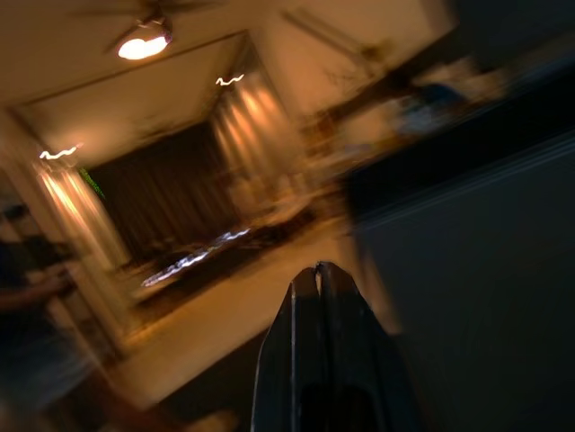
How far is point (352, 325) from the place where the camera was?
7.8 centimetres

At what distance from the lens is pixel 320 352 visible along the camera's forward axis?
74 mm

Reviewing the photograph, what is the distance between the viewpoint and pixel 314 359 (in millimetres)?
72

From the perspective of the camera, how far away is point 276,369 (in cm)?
7.1

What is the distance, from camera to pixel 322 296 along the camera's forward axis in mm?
87

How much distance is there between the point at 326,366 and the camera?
0.071m

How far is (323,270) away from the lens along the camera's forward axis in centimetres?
9.5

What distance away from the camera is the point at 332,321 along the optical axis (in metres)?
0.080
